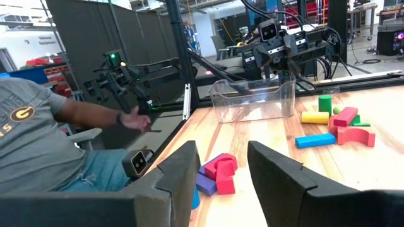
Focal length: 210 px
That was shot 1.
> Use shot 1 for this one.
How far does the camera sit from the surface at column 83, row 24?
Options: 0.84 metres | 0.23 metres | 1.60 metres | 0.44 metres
1.60 metres
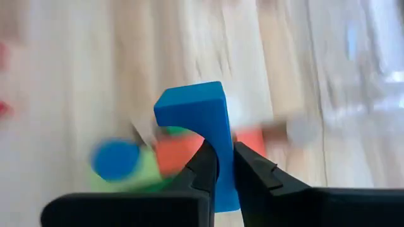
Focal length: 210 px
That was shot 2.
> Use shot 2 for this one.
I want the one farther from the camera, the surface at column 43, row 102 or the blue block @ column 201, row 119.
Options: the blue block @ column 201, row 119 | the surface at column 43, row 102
the surface at column 43, row 102
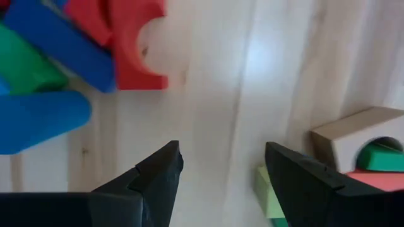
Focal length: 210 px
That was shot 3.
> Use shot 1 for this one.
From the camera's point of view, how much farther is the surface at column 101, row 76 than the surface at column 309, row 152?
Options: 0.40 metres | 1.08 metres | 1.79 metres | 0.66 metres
0.40 metres
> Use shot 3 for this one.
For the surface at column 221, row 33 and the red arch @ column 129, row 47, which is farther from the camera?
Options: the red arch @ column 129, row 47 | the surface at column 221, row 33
the surface at column 221, row 33
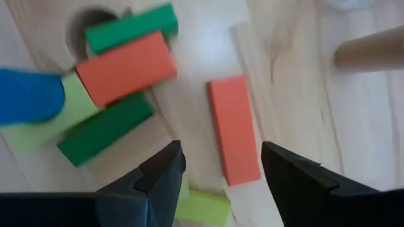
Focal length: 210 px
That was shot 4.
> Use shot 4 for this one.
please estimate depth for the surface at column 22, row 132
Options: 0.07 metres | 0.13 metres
0.13 metres
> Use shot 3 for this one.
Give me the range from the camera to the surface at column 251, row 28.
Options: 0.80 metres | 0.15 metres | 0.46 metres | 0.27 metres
0.15 metres
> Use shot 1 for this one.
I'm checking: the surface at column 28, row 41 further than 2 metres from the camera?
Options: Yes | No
Yes
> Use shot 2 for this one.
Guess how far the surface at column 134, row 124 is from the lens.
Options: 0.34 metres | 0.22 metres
0.22 metres
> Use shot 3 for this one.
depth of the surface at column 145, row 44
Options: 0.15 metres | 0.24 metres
0.15 metres
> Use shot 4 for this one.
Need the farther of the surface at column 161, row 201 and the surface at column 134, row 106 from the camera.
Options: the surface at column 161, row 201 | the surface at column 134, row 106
the surface at column 134, row 106
